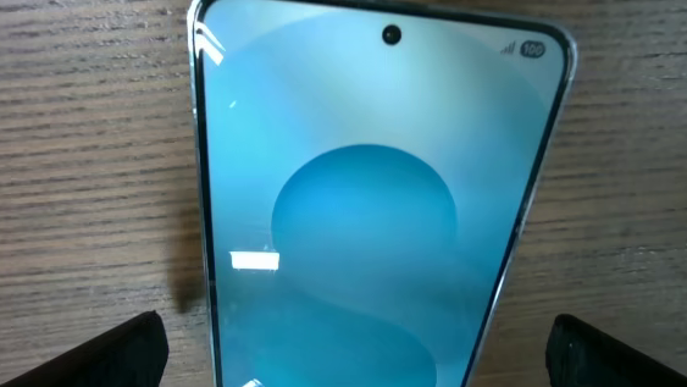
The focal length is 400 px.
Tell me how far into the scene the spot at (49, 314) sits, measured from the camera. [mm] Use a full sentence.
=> The spot at (49, 314) is at a depth of 107 millimeters.
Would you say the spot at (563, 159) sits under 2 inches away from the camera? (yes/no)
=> no
